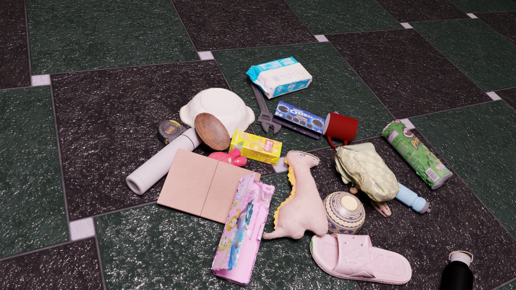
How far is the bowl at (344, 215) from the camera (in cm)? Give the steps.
Edges: (344, 191), (344, 233)
Physical size ≈ 10.4 cm
Apparent size = 233 − 191 = 42 px
Focal length ≈ 370 px
Distance = focal length × physical size / apparent size = 370 × 10.4 / 42 = 91.6 cm
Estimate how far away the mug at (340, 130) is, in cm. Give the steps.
Edges: (343, 115), (334, 148)
Physical size ≈ 10.1 cm
Apparent size = √((343 − 334)² + (148 − 115)²) = 34 px
Distance = focal length × physical size / apparent size = 370 × 10.1 / 34 = 109.9 cm
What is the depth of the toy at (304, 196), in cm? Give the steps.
Edges: (295, 150), (295, 239)
Physical size ≈ 21.8 cm
Apparent size = 239 − 150 = 89 px
Distance = focal length × physical size / apparent size = 370 × 21.8 / 89 = 90.6 cm
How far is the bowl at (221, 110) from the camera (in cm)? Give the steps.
Edges: (186, 103), (253, 121)
Physical size ≈ 19.7 cm
Apparent size = √((253 − 186)² + (121 − 103)²) = 69 px
Distance = focal length × physical size / apparent size = 370 × 19.7 / 69 = 105.6 cm
